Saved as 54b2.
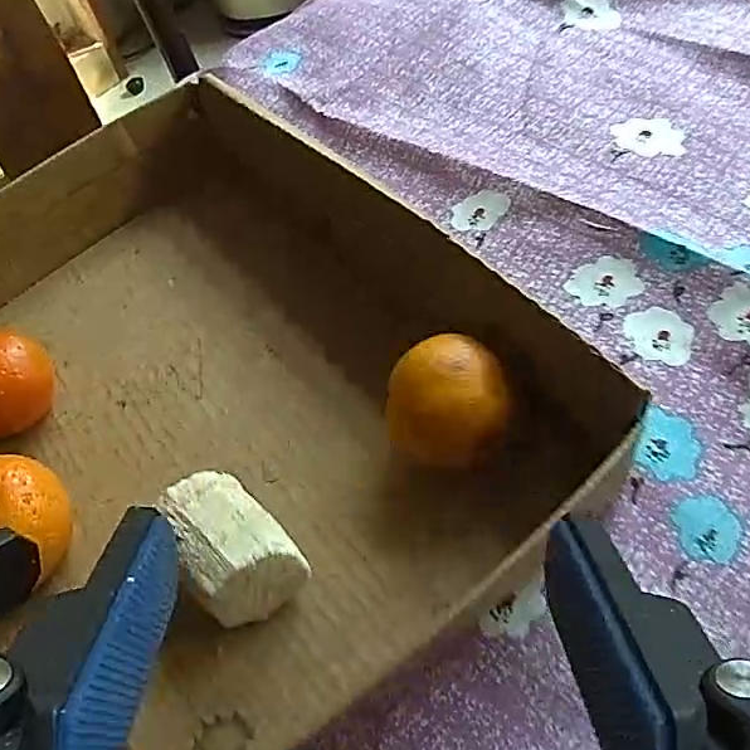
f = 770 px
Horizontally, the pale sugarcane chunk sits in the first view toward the left.
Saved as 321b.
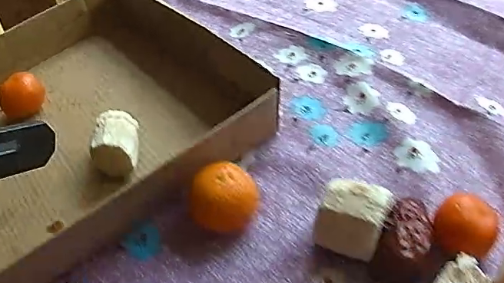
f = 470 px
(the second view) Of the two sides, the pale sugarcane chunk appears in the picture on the right.
